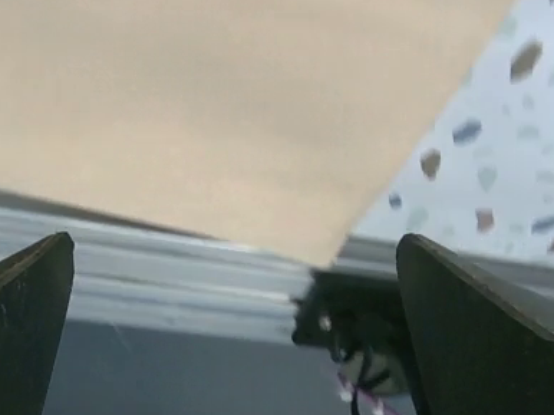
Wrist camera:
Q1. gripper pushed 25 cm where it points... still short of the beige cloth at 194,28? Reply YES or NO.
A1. NO.

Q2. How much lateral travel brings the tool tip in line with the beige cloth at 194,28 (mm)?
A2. Left 19 mm.

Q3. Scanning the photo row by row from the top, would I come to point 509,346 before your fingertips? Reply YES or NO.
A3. NO.

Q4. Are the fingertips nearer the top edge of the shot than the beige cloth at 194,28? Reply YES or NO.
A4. NO.

